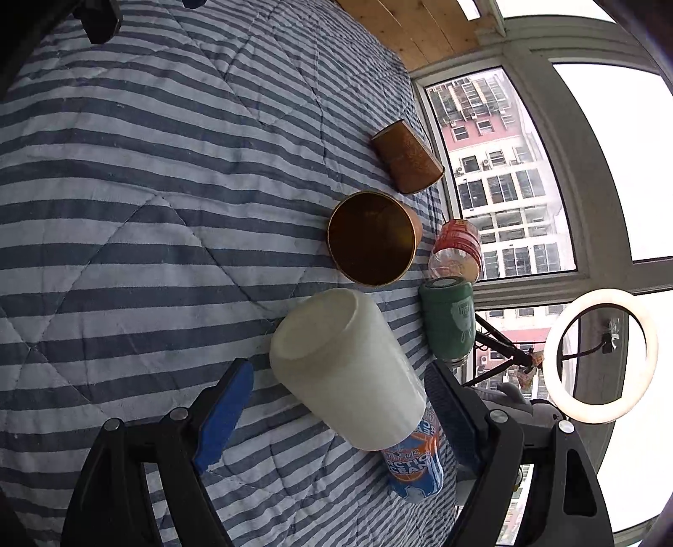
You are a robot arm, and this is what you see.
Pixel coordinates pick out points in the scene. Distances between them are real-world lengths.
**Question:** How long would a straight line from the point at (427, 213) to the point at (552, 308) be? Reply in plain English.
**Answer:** Somewhere around 38.8 cm.

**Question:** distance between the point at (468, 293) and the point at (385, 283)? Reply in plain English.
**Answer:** I get 17.9 cm.

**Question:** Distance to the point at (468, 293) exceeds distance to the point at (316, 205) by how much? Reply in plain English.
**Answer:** I'd say 11.3 cm.

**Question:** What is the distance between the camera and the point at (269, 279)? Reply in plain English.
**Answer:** The camera is 16.4 cm from the point at (269, 279).

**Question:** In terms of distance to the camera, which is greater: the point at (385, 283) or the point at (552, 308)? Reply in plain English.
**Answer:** The point at (552, 308), I'd say.

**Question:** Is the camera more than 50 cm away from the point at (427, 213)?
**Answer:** No.

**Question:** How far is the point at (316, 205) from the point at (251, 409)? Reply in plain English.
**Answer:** Straight line: 15.9 cm.

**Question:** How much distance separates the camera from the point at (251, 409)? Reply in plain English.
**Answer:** 14.2 cm, roughly.

